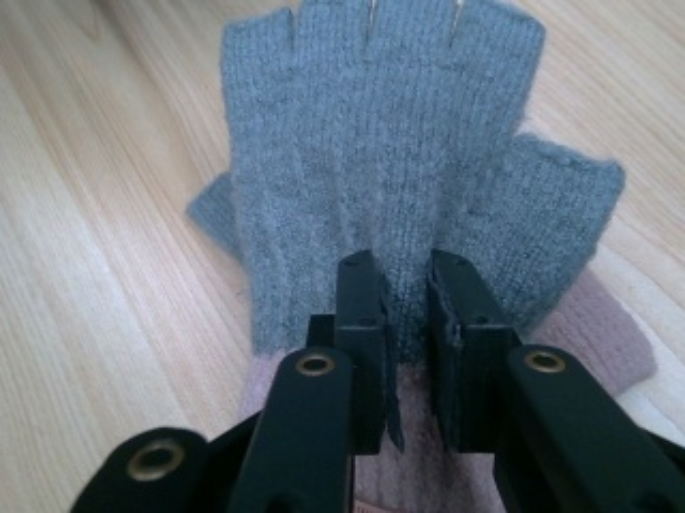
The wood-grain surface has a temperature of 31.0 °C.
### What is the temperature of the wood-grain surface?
31.0 °C

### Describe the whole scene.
A pair of fingerless knit gloves, blue-grey with pinkish-mauve cuffs, lies overlapping on a light wood-grain surface. The black jaws of a gripper reach in from the bottom of the view, over the gloves.

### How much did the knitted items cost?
The photo doesn't show what they cost.

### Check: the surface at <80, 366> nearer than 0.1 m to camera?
no

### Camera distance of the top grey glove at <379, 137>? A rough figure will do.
0.11 m

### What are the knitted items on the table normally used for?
Keeping hands warm

